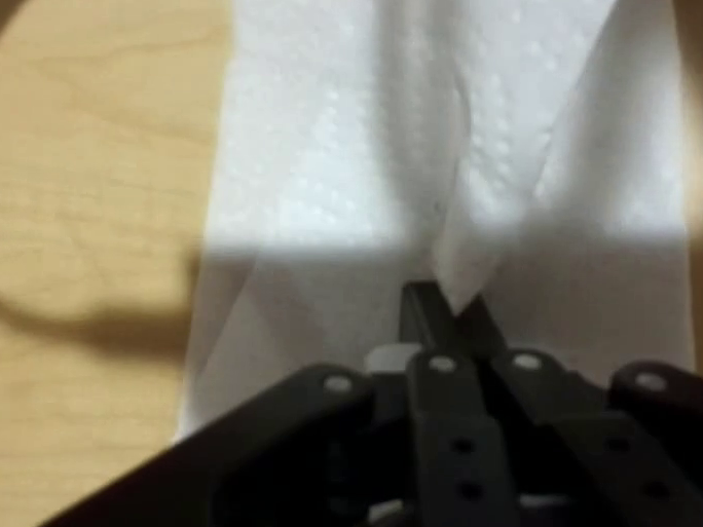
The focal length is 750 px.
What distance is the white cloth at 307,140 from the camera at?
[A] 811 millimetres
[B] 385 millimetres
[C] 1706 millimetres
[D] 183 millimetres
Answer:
D
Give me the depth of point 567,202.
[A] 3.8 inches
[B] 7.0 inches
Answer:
B
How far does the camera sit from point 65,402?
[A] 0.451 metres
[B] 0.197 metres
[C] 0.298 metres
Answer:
B
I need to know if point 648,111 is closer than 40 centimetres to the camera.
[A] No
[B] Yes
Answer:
B
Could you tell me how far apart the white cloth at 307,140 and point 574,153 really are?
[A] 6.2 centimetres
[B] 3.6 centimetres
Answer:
A
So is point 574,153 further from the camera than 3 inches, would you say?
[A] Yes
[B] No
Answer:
A
